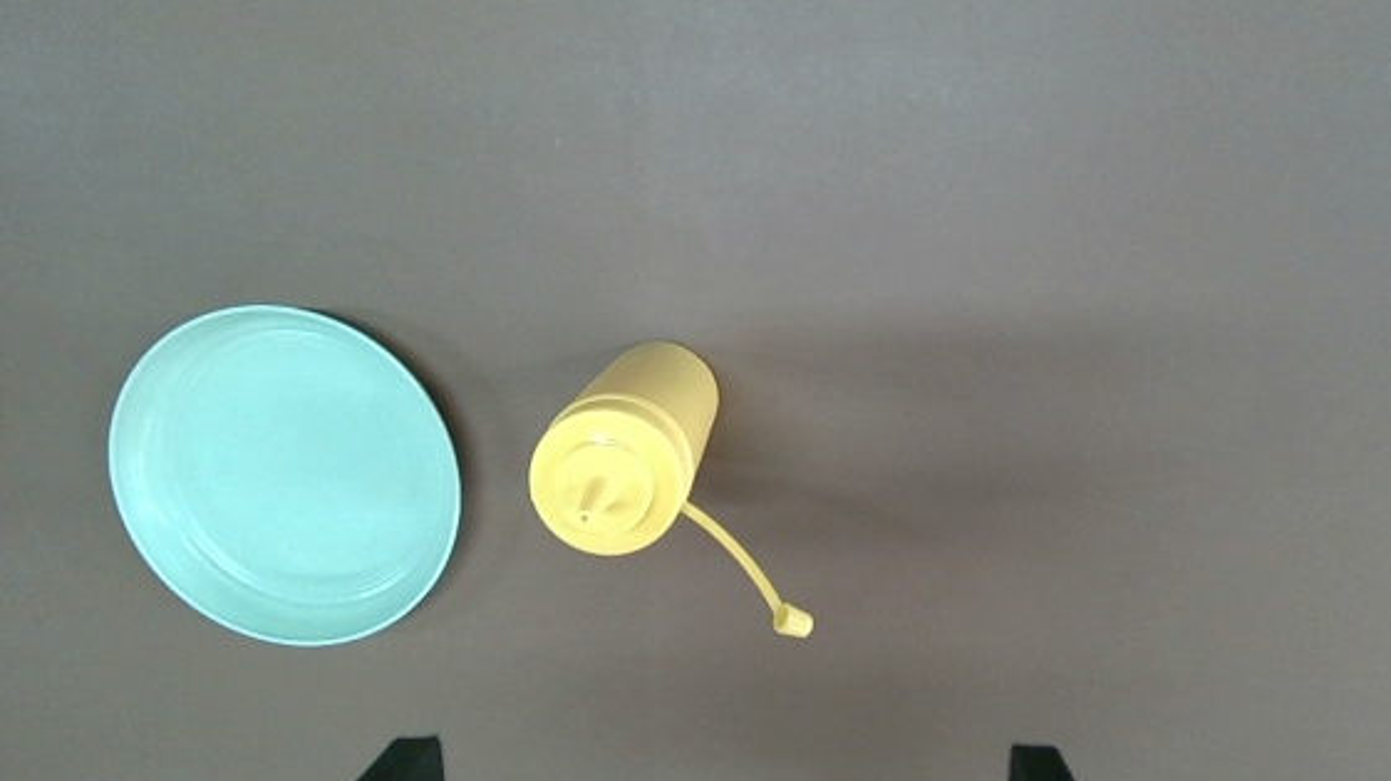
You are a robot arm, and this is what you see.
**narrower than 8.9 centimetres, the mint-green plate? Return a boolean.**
False

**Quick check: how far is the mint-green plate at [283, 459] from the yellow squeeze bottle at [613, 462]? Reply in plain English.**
The yellow squeeze bottle at [613, 462] lies at a distance from the mint-green plate at [283, 459] of about 28.7 centimetres.

